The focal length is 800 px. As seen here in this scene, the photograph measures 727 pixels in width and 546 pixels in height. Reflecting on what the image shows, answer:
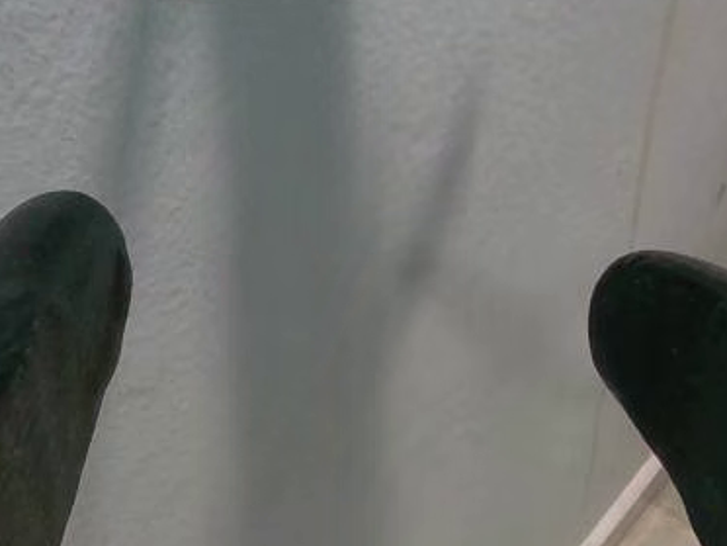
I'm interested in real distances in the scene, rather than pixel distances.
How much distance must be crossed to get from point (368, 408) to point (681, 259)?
0.704 ft

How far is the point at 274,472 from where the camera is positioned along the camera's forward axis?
271mm

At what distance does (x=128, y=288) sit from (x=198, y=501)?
0.508 feet

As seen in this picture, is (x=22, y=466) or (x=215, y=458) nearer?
(x=22, y=466)

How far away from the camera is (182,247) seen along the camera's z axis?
190 millimetres

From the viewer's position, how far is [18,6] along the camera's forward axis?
0.439 feet

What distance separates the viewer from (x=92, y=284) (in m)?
0.09

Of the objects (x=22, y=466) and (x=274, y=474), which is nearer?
(x=22, y=466)

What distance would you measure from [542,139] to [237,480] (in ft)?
0.54

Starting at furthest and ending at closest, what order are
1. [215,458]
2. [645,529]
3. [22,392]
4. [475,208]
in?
[645,529] → [475,208] → [215,458] → [22,392]

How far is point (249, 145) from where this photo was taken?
19.0 centimetres

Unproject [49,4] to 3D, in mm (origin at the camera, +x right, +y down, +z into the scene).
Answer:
(-57, -48, 138)

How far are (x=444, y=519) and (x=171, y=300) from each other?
27.6 centimetres

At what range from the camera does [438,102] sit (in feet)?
0.79

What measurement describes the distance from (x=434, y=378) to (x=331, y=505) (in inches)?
2.56

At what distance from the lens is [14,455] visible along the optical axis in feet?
0.22

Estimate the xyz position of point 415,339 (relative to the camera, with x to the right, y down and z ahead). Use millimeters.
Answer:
(19, 25, 302)

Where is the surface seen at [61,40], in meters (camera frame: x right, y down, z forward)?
(-0.056, -0.043, 0.142)

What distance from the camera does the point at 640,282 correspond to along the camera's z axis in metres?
0.10

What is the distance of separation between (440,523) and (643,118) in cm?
22.7

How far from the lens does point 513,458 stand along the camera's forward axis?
463 mm

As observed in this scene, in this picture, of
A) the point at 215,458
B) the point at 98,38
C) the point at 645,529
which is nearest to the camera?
the point at 98,38

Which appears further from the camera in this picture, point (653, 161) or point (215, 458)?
point (653, 161)
